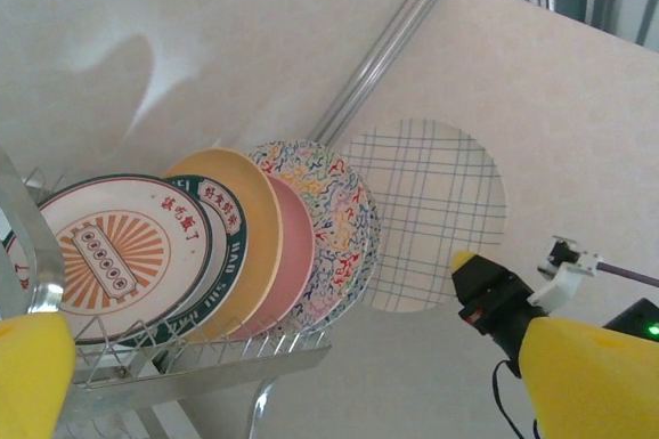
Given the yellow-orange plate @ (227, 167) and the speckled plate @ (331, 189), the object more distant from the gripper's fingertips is the speckled plate.
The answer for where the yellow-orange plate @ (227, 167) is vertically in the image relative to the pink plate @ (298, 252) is up.
